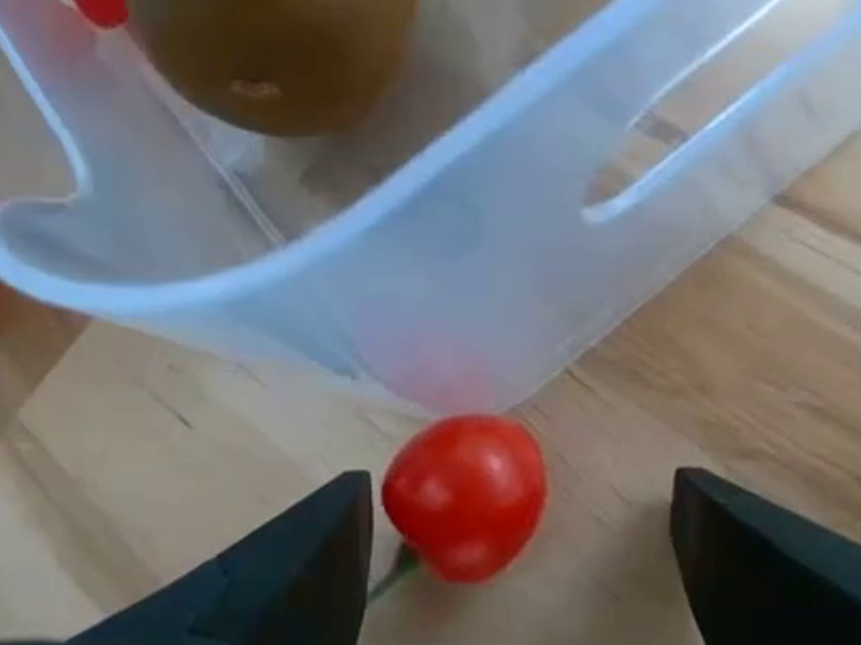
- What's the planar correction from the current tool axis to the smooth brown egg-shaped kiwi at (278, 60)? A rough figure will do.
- left 4 centimetres, then up 6 centimetres
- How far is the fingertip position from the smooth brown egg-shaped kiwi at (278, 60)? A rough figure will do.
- 8 centimetres
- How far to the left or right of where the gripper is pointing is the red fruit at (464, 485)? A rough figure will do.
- left 1 centimetre
